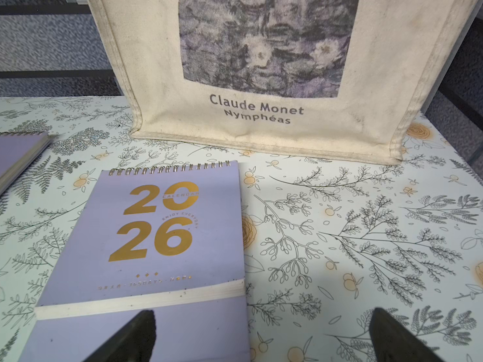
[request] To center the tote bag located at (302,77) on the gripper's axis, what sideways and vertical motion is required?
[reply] 4.2 centimeters right, 9.0 centimeters up
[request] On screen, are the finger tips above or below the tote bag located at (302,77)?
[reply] below
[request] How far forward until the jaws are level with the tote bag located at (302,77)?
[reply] 18.4 centimeters
